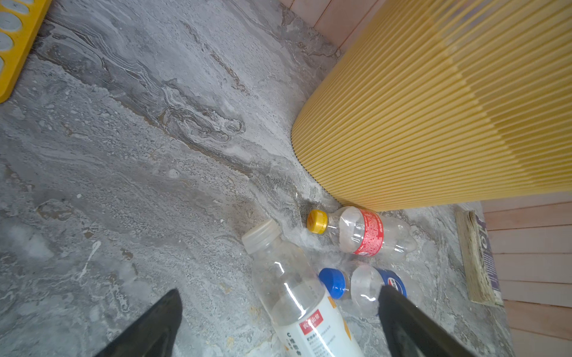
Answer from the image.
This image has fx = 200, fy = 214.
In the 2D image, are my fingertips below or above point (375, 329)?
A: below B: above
B
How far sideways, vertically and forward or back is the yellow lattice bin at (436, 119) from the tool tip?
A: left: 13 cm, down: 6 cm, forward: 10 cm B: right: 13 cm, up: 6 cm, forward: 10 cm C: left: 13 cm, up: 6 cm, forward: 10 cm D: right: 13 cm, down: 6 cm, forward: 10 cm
B
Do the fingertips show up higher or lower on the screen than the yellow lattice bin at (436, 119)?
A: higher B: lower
B
